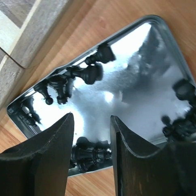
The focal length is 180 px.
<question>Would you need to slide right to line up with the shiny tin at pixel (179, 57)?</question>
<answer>yes</answer>
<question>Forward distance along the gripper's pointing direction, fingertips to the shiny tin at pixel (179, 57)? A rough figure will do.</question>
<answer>3 cm</answer>
